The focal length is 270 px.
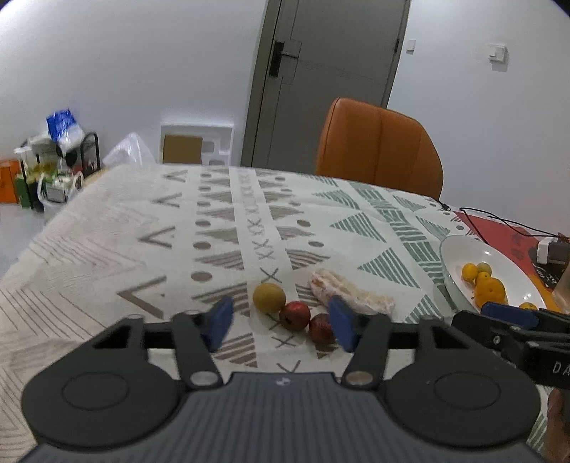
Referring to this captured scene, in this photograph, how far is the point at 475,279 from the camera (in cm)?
28.3

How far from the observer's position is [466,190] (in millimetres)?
944

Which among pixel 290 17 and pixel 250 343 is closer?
pixel 250 343

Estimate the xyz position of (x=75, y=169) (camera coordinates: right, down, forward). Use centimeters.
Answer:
(-130.9, -43.5, 125.9)

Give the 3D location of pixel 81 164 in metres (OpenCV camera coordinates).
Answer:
(-1.299, -0.476, 1.301)

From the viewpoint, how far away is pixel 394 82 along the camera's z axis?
1.408 meters

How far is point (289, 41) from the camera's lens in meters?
1.224

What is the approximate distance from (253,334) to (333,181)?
1.173ft

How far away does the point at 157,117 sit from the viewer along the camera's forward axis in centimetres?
136.5

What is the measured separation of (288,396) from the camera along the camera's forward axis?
53 millimetres

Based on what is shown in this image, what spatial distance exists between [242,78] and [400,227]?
1382mm

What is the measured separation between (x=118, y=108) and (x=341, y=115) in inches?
55.60

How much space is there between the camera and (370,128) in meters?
0.706

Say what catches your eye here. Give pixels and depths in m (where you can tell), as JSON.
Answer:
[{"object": "orange chair", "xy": [379, 150], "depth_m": 0.751}, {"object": "red mat", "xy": [499, 232], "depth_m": 0.508}, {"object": "charger", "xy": [550, 249]}, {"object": "yellow-green round fruit", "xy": [269, 297], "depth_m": 0.202}]

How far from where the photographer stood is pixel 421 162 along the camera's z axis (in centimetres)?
75.5

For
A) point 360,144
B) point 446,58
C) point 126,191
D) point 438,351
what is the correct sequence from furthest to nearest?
point 446,58, point 360,144, point 126,191, point 438,351

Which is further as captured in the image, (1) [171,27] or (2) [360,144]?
(1) [171,27]

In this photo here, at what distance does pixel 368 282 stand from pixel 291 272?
0.083 meters
